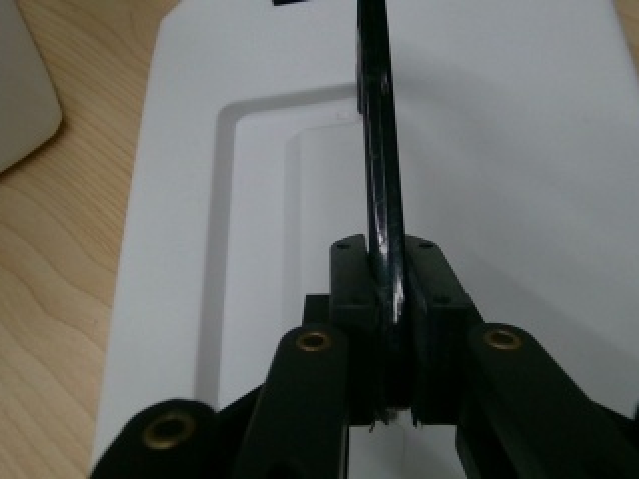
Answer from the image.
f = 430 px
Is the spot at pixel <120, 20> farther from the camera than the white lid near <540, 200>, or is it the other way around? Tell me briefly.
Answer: the spot at pixel <120, 20>
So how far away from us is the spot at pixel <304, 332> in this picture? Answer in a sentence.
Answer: It's about 2.9 inches away.
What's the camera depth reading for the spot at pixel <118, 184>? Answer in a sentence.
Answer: I'd estimate 7.8 inches.
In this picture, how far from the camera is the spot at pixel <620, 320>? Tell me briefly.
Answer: Approximately 4.0 inches.
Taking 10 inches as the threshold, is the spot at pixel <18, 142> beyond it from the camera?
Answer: no
